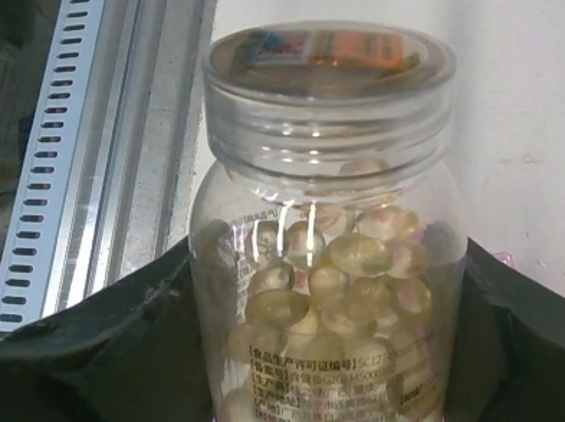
> How much distance separates the camera from the spot at pixel 472,404? Roughly is fine.
10 cm
> Along the viewing direction, how far away is the spot at pixel 151,302? Roughly is fine.
9 cm
> Give the depth of the spot at pixel 269,58 relative to the camera. Roughly is fine.
8 cm
> How much deeper does the spot at pixel 127,6 sit in the image than the spot at pixel 334,167? Roughly is fine.
33 cm
> How far into the scene is the spot at pixel 544,292, counting from the camera? Roughly is fine.
9 cm
> what depth is the spot at pixel 163,327 at
Roughly is fine.
9 cm
> Compute the norm of the vector from the spot at pixel 127,6 to the spot at pixel 163,327. Roughly is fine.
37 cm
